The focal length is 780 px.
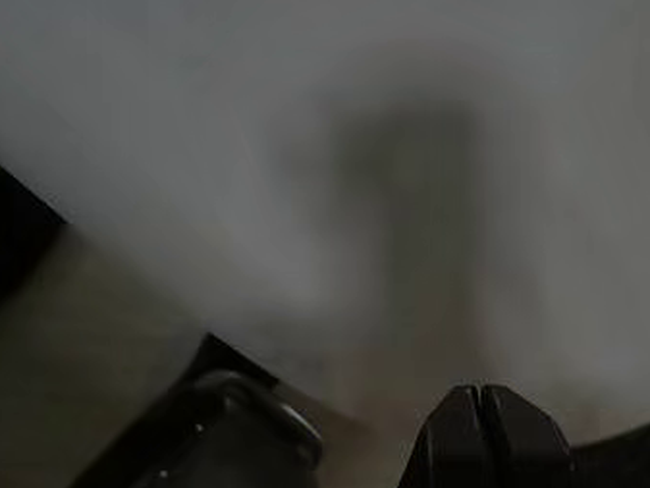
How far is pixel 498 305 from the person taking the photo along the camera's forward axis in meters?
0.186

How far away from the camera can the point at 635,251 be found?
0.615 ft

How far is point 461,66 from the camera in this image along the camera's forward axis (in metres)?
0.184

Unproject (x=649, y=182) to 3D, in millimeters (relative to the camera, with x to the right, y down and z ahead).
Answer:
(79, -15, 186)

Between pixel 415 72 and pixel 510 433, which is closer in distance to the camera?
pixel 510 433

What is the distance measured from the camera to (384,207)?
188 millimetres

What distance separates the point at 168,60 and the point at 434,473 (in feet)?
0.446

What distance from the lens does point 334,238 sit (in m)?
0.190

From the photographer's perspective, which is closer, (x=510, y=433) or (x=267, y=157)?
(x=510, y=433)

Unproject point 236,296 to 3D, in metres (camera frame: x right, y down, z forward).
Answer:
(-0.022, 0.013, 0.199)

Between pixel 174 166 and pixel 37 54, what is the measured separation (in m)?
0.040

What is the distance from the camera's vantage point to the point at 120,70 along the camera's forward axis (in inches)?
7.56

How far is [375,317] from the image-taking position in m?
0.191

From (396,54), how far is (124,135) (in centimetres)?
6.7

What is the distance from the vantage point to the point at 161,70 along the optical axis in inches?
7.51

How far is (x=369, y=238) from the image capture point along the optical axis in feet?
0.620

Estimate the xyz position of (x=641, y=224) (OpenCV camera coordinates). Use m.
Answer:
(0.078, -0.005, 0.187)

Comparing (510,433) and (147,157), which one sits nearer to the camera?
(510,433)

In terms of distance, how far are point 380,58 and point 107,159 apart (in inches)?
2.75

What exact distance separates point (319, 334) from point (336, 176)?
0.128 ft

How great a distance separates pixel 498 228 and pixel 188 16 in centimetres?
8.7
